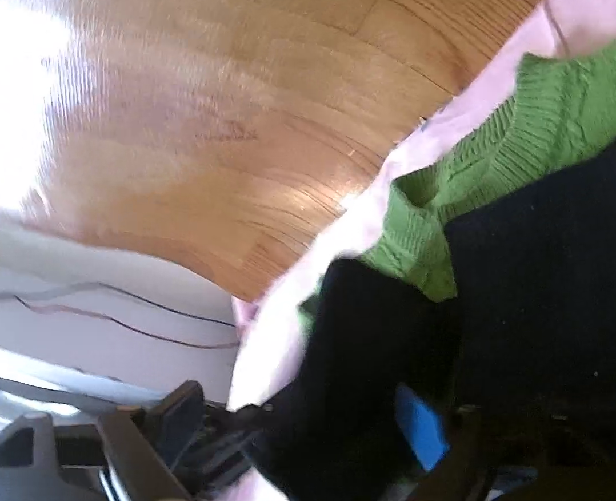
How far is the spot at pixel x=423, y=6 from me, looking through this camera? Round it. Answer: approx. 21 cm
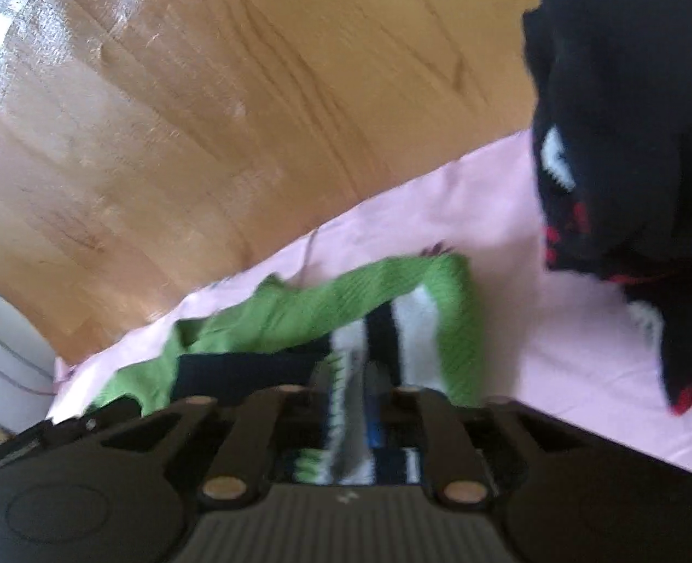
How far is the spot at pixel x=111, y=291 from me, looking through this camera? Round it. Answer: approx. 40 cm
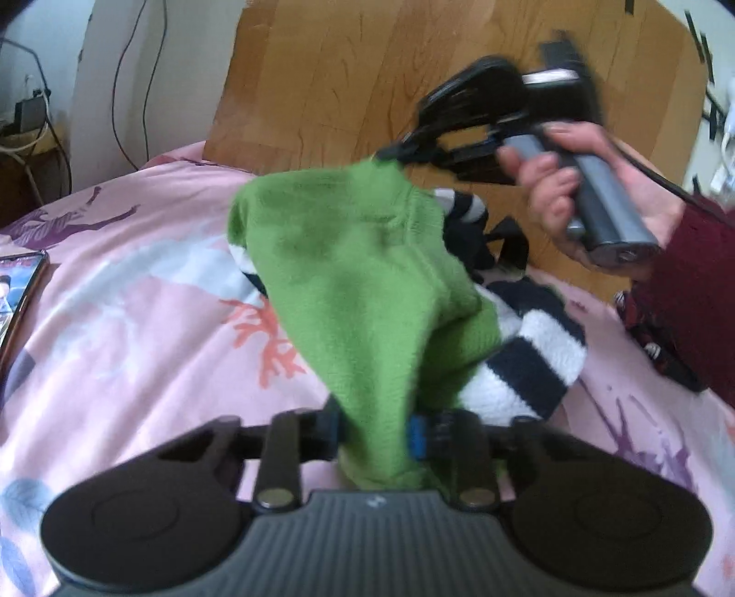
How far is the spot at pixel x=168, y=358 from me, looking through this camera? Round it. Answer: approx. 14 cm
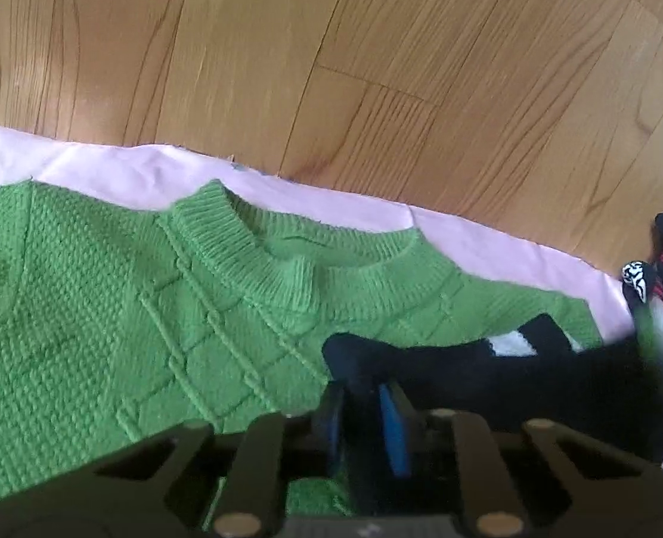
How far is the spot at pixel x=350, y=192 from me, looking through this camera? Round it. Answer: approx. 30 cm
